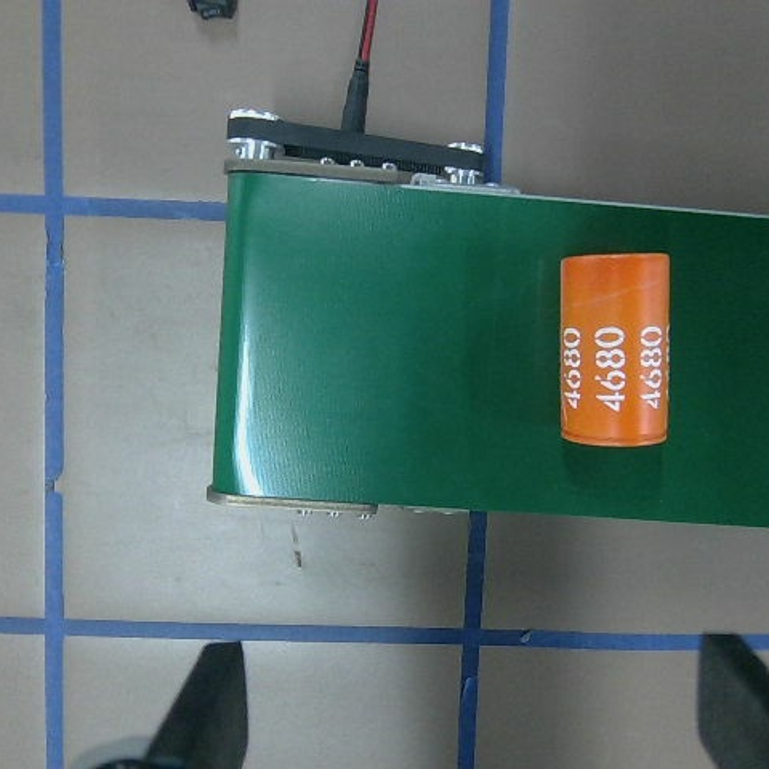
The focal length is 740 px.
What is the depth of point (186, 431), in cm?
41.8
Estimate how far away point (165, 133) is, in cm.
40.2
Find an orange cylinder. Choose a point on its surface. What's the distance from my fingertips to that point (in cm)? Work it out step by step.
Where the fingertips would meet: at (465, 653), depth ≈ 16.0 cm
Orange cylinder: at (616, 295), depth ≈ 30.4 cm
Ahead = object depth - fingertip depth = 30.4 - 16.0 = 14.4 cm
Right of the fingertips ≈ 7.3 cm
Down from the fingertips ≈ -9.5 cm
Straight-line distance = sqrt(ahead^2 + right^2 + down^2) = sqrt(14.4^2 + 7.3^2 + (-9.5)^2) = 18.7 cm
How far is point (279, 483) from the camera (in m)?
0.346
